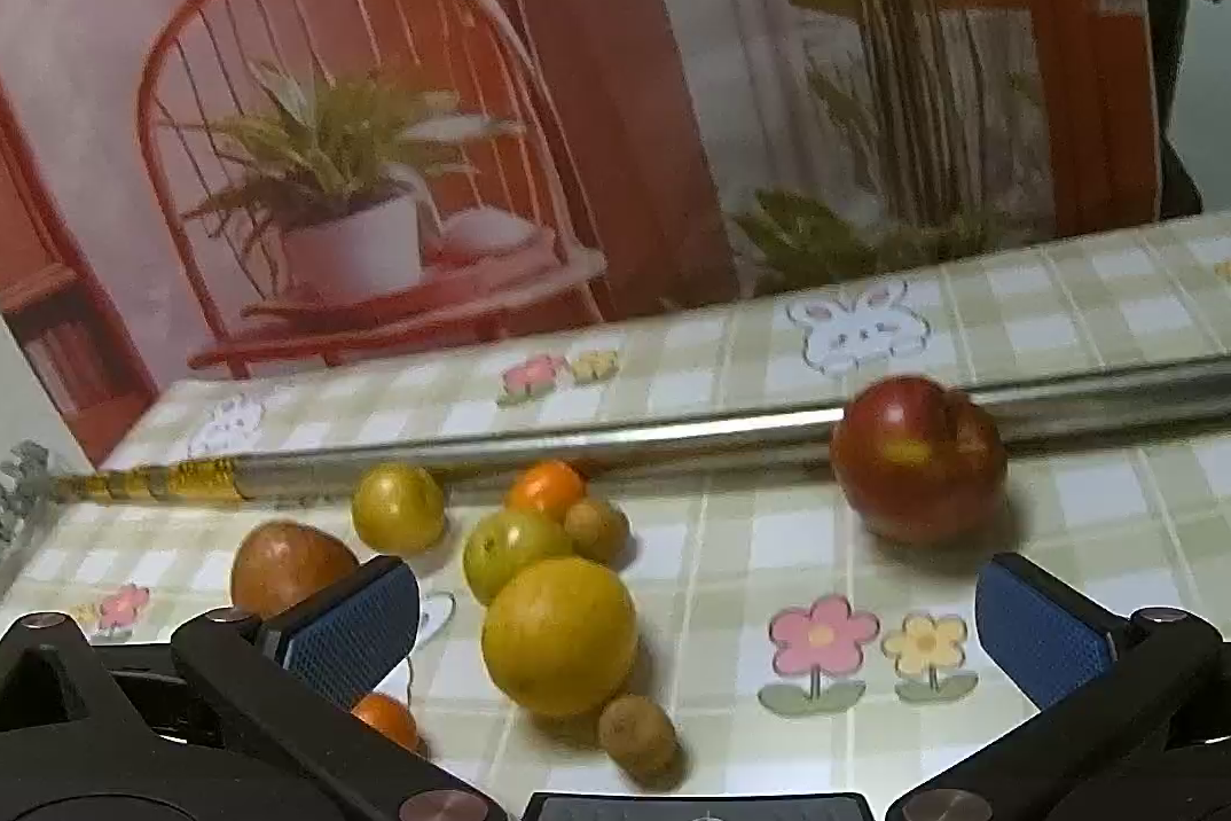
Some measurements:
**With the gripper opened to 1 in, will the red apple at (x=918, y=456) fit between the fingers? Yes or no?**
No

**how far away is the brown round fruit at (x=288, y=560) from the camera in this shot
Reply in plain English.**
In camera coordinates, the brown round fruit at (x=288, y=560) has a depth of 13.4 in.

**Find the distance between the long shiny metal rod at (x=1179, y=393) and the camera. Reply in plain English.**
In this image, the depth of the long shiny metal rod at (x=1179, y=393) is roughly 13.0 in.

